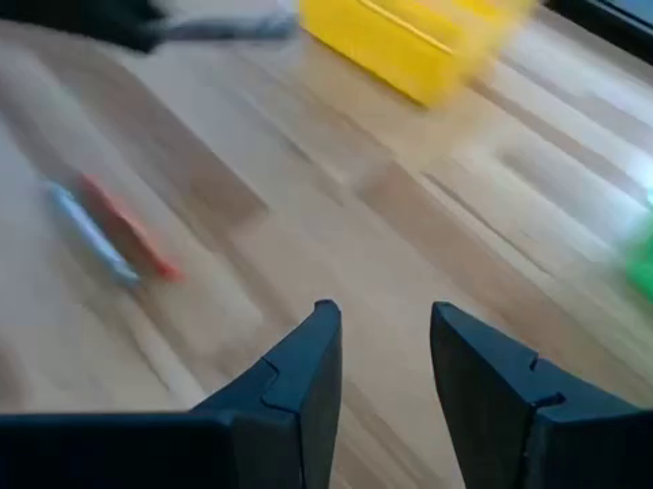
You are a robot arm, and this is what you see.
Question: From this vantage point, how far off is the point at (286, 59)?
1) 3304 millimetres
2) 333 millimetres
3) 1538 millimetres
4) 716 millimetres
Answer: 2) 333 millimetres

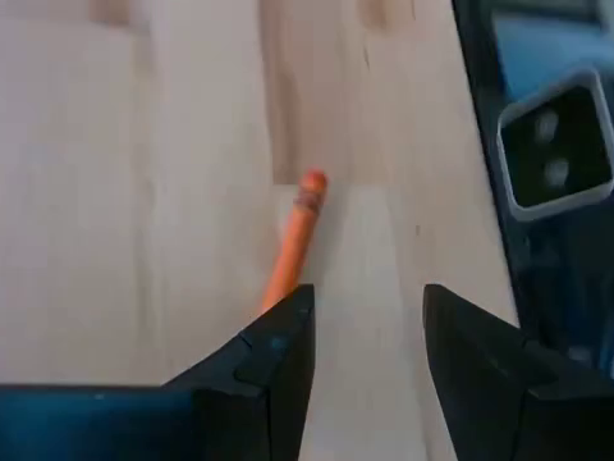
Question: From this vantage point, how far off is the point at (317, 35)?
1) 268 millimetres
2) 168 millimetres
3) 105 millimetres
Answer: 2) 168 millimetres

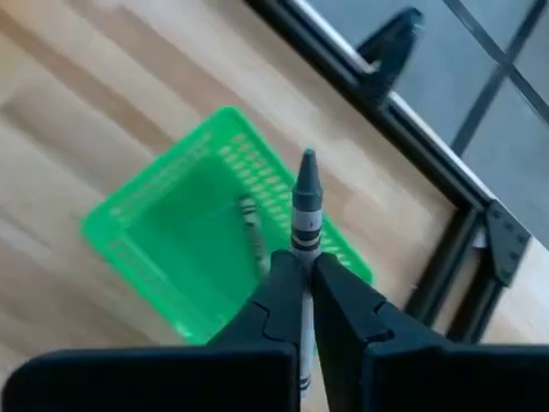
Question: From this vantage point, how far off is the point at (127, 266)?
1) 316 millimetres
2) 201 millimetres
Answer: 2) 201 millimetres

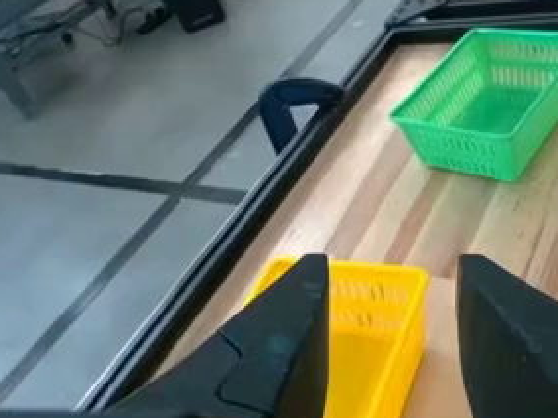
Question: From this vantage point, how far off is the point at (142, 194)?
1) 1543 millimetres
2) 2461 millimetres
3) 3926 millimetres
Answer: 2) 2461 millimetres

